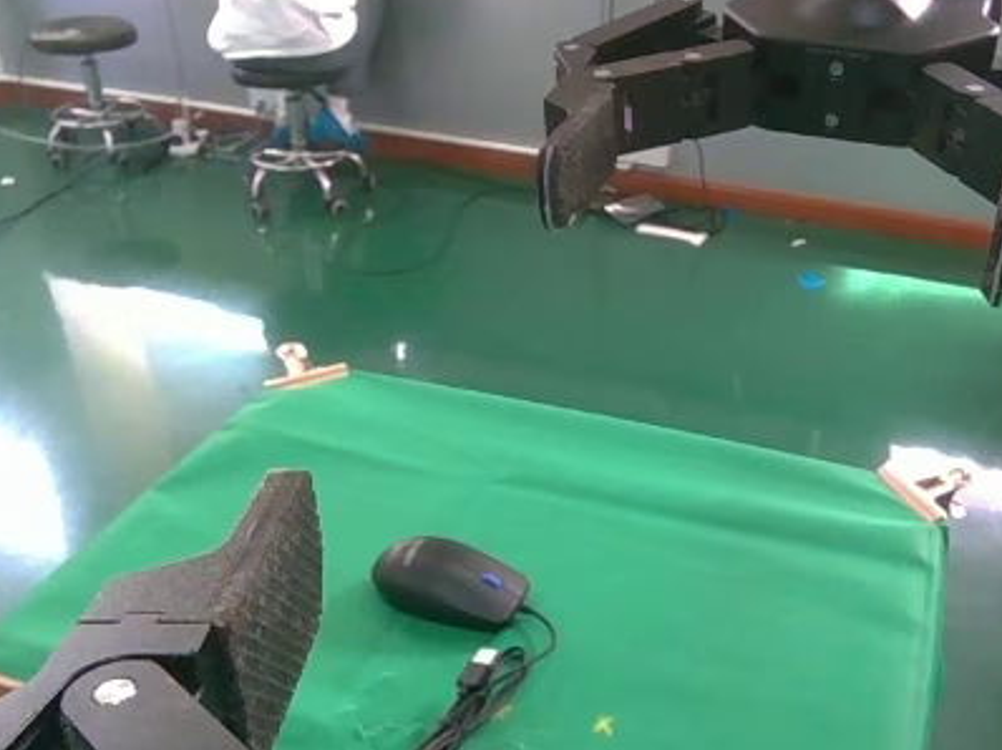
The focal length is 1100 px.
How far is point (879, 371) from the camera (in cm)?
255.3
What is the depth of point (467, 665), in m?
0.713
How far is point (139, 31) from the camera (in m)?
3.811
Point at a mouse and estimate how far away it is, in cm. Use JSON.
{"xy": [446, 580], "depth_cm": 74.4}
